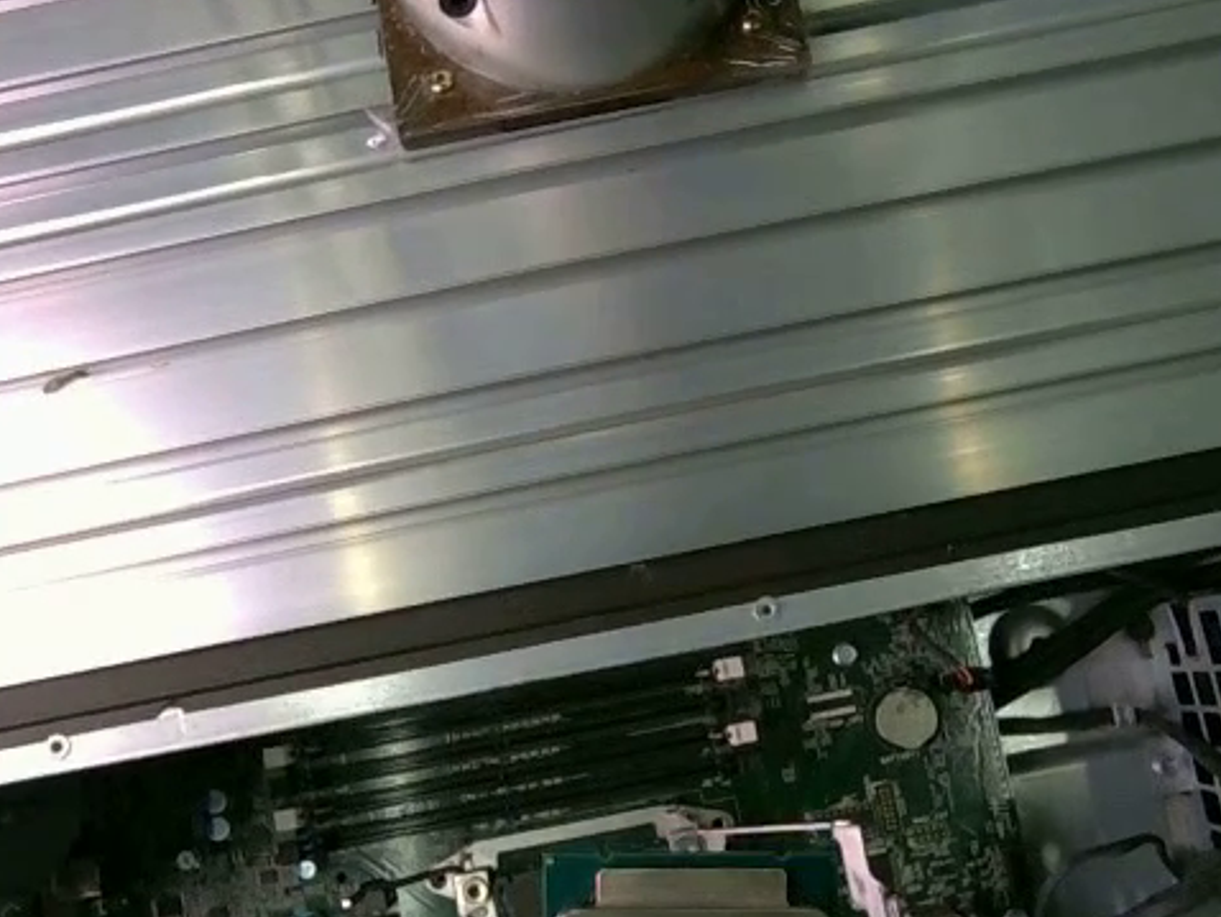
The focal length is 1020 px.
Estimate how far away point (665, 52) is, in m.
0.371
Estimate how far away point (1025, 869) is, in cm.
32.6
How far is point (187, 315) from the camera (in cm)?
38.8
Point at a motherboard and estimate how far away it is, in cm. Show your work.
Position in the image: (282, 895)
Edges: (72, 900), (1014, 826)
Size in pixels = sqrt((1014 - 72)^2 + (900 - 826)^2) = 945 px
Actual size ≈ 30.4 cm
Distance from the camera = focal length * actual size / size in pixels = 1020 * 30.4 / 945 = 32.8 cm
